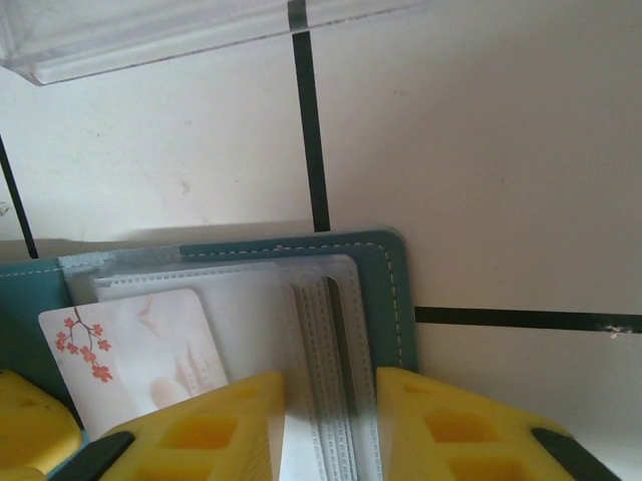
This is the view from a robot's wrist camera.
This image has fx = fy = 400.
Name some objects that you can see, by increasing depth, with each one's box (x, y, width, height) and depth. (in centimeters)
1. clear plastic container: [0, 0, 426, 85], 10.0 cm
2. white floral card: [39, 290, 189, 150], 10.8 cm
3. teal card holder: [0, 229, 417, 181], 12.3 cm

